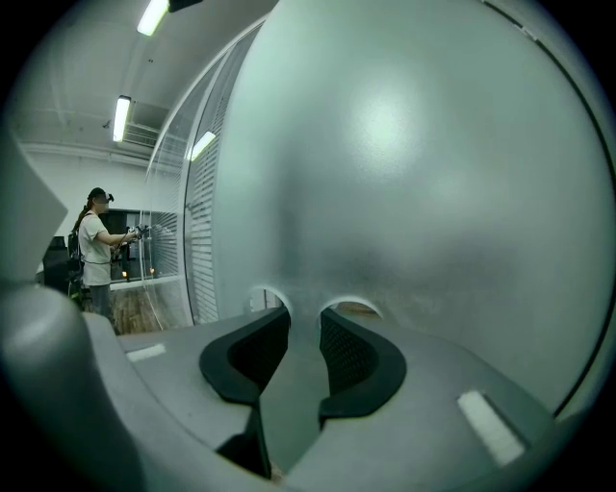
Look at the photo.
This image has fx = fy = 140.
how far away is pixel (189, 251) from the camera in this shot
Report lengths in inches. Roughly 15.3 in
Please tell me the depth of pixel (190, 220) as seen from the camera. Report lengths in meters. Roughly 0.377 m
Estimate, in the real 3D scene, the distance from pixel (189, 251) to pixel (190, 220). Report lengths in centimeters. Roughly 9.8 cm
